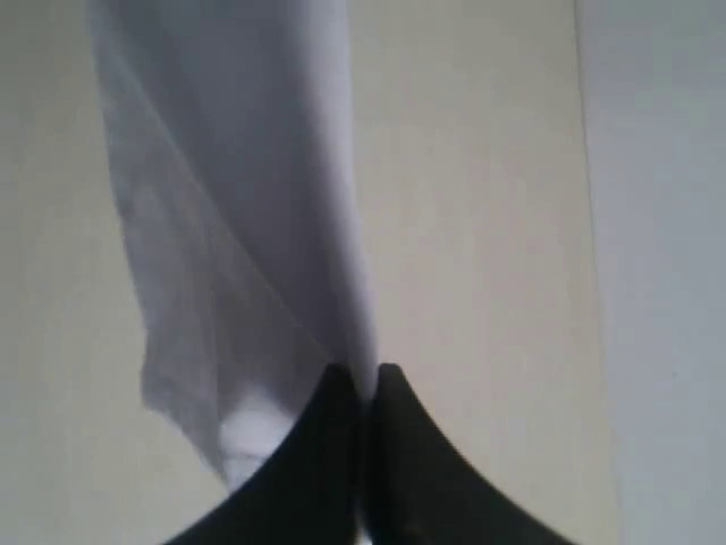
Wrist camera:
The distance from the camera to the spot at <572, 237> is 57 centimetres.
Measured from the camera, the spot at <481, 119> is 51 centimetres away.
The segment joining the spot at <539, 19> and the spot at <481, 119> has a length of 12 centimetres.
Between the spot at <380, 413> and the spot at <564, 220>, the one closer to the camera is the spot at <380, 413>.
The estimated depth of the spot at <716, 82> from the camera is 44 centimetres.
